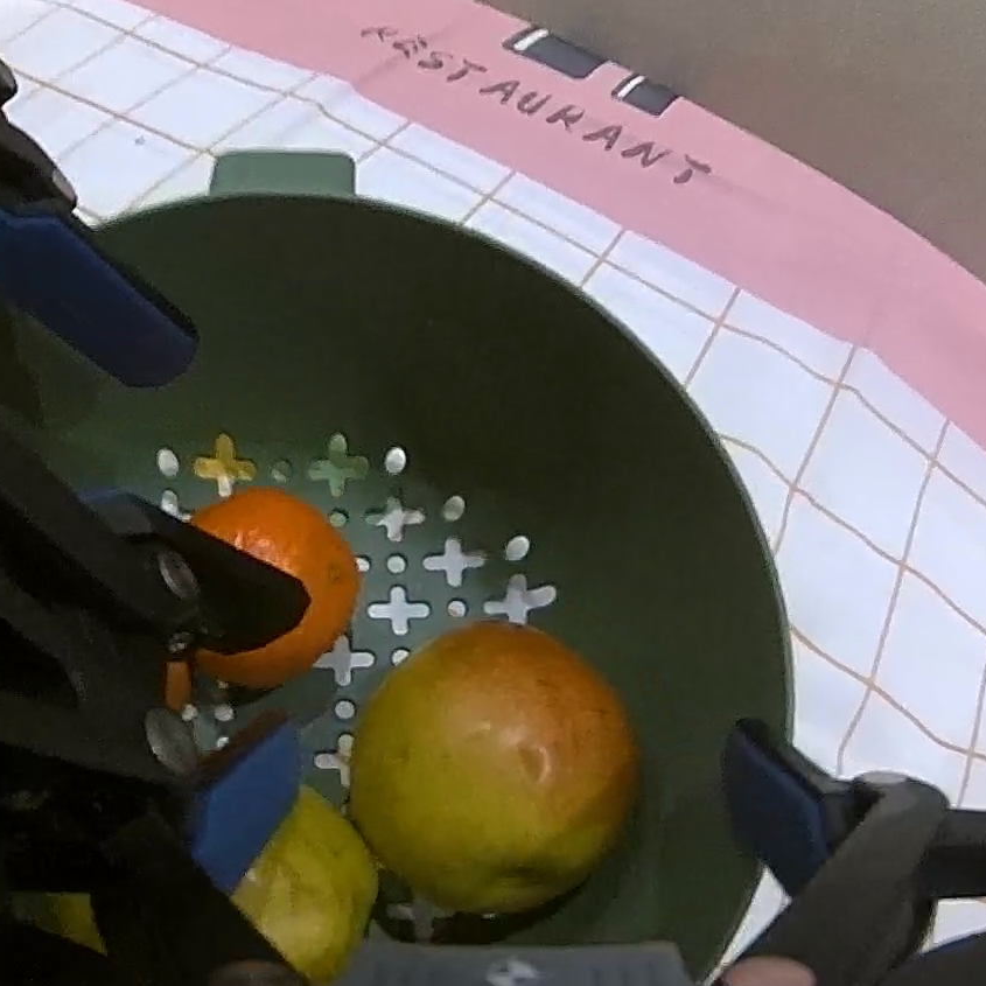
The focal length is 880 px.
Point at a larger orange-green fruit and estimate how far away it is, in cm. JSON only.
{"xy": [491, 752], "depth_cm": 16.4}
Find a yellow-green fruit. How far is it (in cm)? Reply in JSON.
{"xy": [309, 889], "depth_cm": 15.0}
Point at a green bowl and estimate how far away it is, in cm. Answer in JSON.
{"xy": [394, 368], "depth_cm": 21.6}
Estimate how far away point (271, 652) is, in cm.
18.9
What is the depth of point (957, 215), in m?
0.358
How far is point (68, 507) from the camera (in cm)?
7.9
